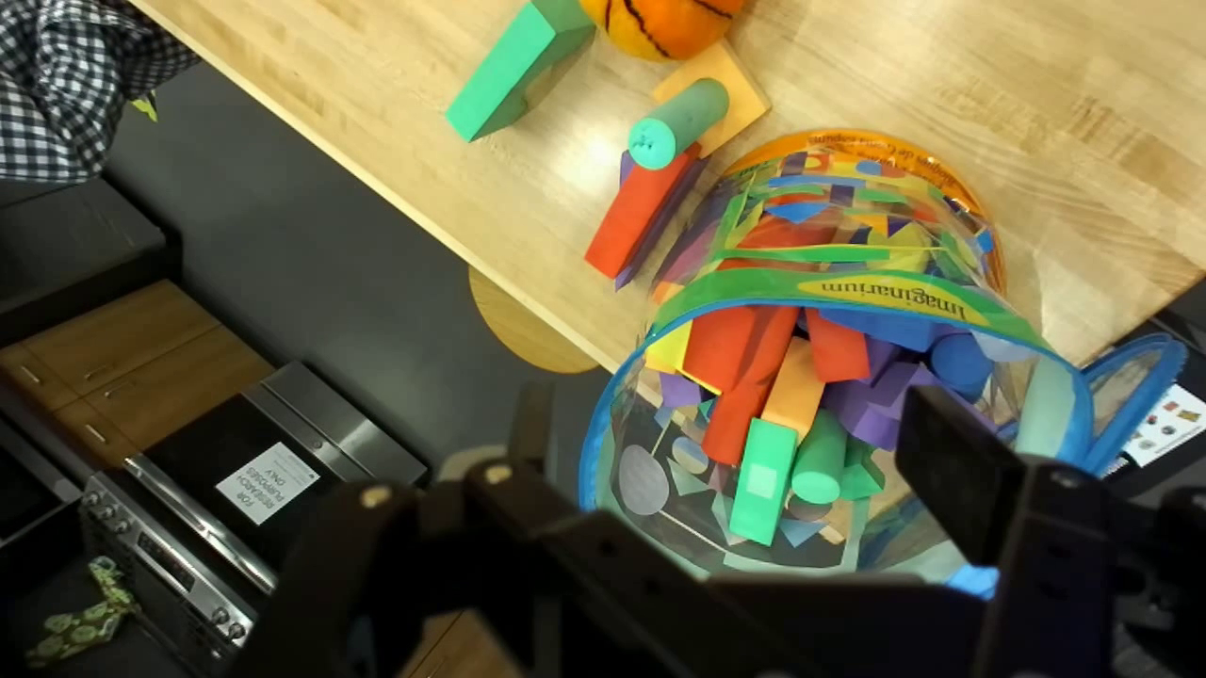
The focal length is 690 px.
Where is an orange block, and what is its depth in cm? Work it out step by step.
Position in the image: (646, 186)
Edge pixels: (620, 188), (658, 213)
Apparent span = √((658 − 620)² + (213 − 188)²) = 45 px
Actual span ≈ 4.0 cm
Depth = focal length × actual span / apparent span = 690 × 4.0 / 45 = 61.3 cm
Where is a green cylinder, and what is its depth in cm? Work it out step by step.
Position in the image: (667, 130)
Edge pixels: (662, 103), (694, 141)
Apparent span = √((694 − 662)² + (141 − 103)²) = 50 px
Actual span ≈ 3.7 cm
Depth = focal length × actual span / apparent span = 690 × 3.7 / 50 = 51.1 cm
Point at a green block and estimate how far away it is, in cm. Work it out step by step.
Position in the image: (759, 495)
Edge pixels: (738, 477), (786, 486)
Apparent span = √((786 − 738)² + (486 − 477)²) = 49 px
Actual span ≈ 3.8 cm
Depth = focal length × actual span / apparent span = 690 × 3.8 / 49 = 53.5 cm
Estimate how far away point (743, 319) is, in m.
0.417
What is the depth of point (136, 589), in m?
2.387
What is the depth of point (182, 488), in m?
2.279
